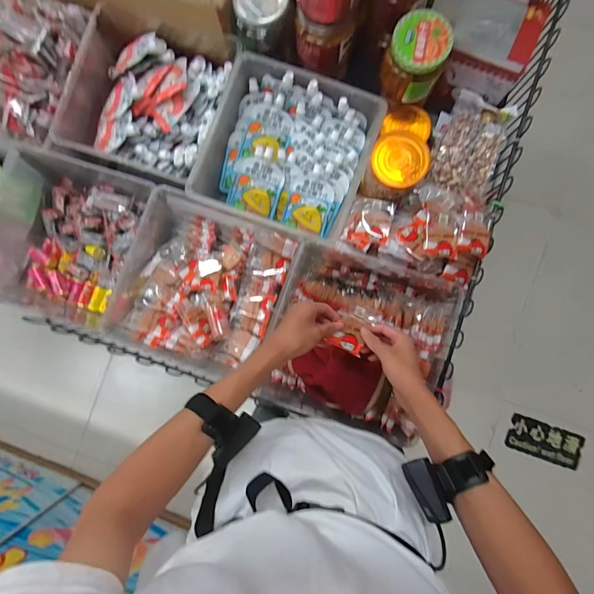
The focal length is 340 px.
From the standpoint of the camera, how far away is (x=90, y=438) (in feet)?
4.79

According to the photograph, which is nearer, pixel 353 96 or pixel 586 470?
pixel 353 96

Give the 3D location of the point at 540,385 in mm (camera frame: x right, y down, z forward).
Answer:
(976, 356, 1371)

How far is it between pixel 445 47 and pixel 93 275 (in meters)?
0.81

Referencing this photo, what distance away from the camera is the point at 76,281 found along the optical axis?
0.74 metres

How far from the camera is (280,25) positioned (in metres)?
0.61

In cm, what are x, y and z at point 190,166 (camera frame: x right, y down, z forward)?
(-20.0, -24.5, 63.8)

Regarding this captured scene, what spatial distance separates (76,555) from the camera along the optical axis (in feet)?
0.92

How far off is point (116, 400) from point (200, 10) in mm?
1466

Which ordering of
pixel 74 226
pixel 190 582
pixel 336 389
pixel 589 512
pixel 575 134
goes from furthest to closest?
1. pixel 575 134
2. pixel 589 512
3. pixel 74 226
4. pixel 336 389
5. pixel 190 582

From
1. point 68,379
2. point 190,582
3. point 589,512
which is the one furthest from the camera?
point 68,379

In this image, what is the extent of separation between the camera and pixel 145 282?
68.6 cm

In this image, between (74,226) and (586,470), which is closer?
(74,226)

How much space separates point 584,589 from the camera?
115.2 cm

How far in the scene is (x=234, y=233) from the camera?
713 mm

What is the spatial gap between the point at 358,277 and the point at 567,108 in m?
2.17

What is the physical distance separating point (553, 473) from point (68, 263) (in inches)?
68.99

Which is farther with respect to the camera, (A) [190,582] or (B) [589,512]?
(B) [589,512]

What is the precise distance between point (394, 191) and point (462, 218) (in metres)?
0.12

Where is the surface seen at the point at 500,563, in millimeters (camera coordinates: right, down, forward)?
(208, 272, 348)

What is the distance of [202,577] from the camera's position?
0.935 feet

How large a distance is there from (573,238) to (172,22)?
1.55m

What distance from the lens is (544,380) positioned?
4.511ft
